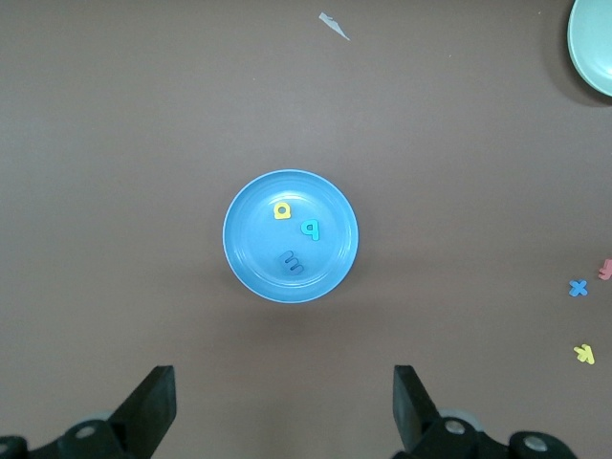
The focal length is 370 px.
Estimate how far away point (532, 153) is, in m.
0.55
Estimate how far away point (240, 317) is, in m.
0.58
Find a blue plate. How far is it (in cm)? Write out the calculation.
Pixel: (290, 227)
Edges: (223, 236), (358, 236)
Apparent size = 358 - 223 = 135 px
Physical size ≈ 19.7 cm
Distance = focal length * physical size / apparent size = 370 * 19.7 / 135 = 54.0 cm
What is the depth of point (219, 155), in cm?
54.9
